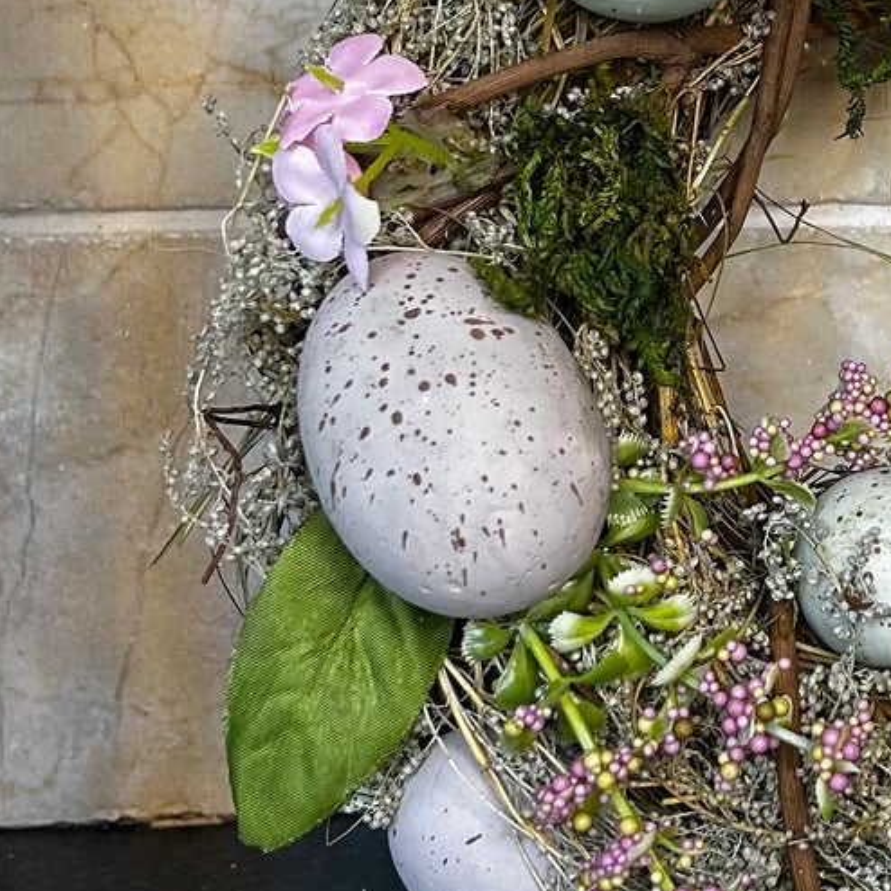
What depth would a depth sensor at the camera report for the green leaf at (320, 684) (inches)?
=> about 21.1in
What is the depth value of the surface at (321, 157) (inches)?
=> about 20.9in
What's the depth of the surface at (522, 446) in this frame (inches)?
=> about 20.3in
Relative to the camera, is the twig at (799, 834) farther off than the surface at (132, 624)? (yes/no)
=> no
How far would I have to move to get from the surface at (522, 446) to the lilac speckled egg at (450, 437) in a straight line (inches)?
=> about 0.4in
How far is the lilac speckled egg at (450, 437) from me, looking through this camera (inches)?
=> about 20.2in
